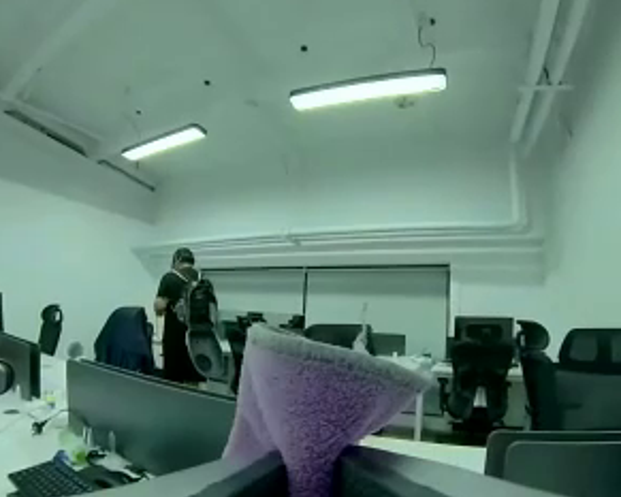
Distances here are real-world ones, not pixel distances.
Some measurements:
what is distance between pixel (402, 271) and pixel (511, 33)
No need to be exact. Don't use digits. two hundred fifty-nine centimetres
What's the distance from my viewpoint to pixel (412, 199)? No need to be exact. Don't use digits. three hundred forty-four centimetres
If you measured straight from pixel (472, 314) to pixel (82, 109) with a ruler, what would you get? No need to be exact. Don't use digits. five hundred eight centimetres
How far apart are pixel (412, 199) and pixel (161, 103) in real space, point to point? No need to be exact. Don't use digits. three hundred centimetres
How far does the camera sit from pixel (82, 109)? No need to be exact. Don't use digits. three hundred thirty-six centimetres
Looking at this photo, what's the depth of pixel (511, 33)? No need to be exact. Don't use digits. two hundred eleven centimetres
